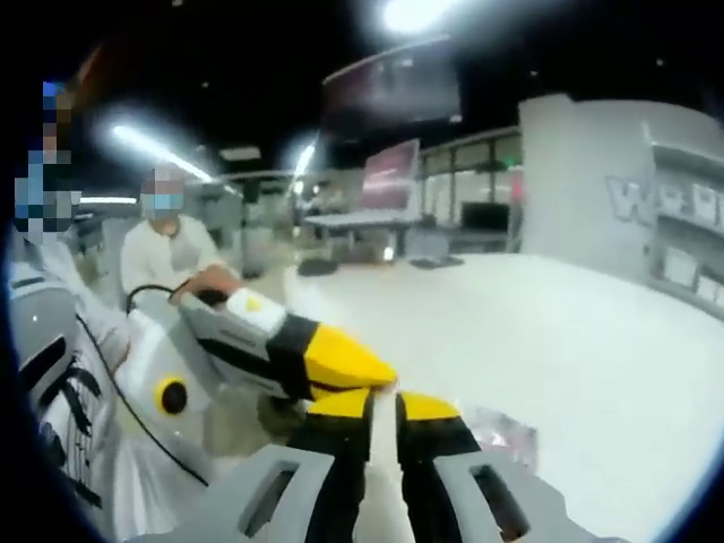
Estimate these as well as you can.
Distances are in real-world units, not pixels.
What is the direct line distance between the spot at pixel column 325, row 360 and the spot at pixel column 527, row 170? 3.373 meters
What is the direct line distance between the spot at pixel column 338, row 267 and the spot at pixel column 534, row 410? 0.549 meters
What is the direct line distance between the spot at pixel column 570, row 352 and the spot at pixel column 387, row 171? 0.757 meters
What's the depth to the spot at pixel column 387, row 171? 0.777 meters.
Less than 0.42 meters from the camera: is that where the spot at pixel column 570, row 352 is? Yes or no? Yes.
What's the depth of the spot at pixel column 527, row 170 in this frame? About 2.423 meters from the camera.
The spot at pixel column 570, row 226 is how far from the camera? Somewhere near 2.069 meters.
